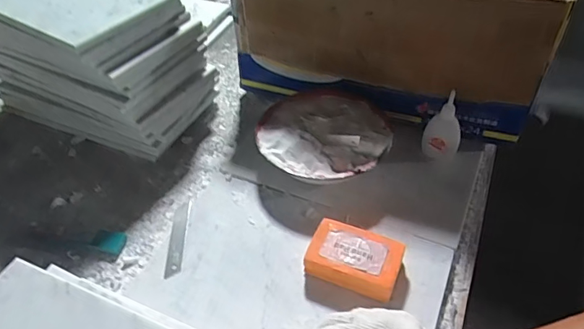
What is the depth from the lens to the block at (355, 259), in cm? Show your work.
Edge pixels: (308, 244), (398, 276)
Actual size parallel to the image plane ≈ 9.9 cm
Apparent size = sqrt((398 - 308)^2 + (276 - 244)^2) = 96 px
Focal length ≈ 460 px
Depth = focal length * actual size / apparent size = 460 * 9.9 / 96 = 47.4 cm
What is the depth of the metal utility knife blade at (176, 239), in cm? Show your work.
Edge pixels: (183, 203), (171, 276)
Actual size parallel to the image plane ≈ 8.6 cm
Apparent size = sqrt((183 - 171)^2 + (276 - 203)^2) = 74 px
Depth = focal length * actual size / apparent size = 460 * 8.6 / 74 = 53.5 cm
